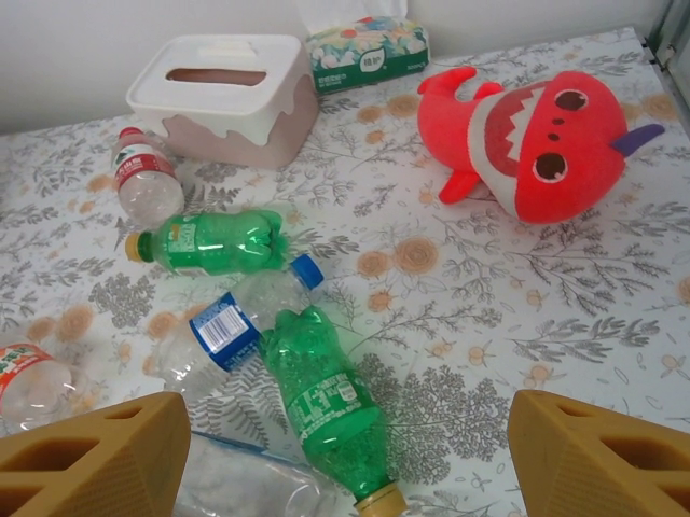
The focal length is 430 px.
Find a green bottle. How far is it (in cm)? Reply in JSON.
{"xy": [323, 405], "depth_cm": 28.3}
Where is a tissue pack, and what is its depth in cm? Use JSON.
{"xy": [367, 43], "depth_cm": 47.4}
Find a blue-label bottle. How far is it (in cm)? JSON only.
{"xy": [233, 329], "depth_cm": 33.6}
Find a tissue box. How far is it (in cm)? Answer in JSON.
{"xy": [226, 92], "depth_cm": 44.2}
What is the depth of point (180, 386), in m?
0.339
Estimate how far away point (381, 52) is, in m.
0.478
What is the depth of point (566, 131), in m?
0.316
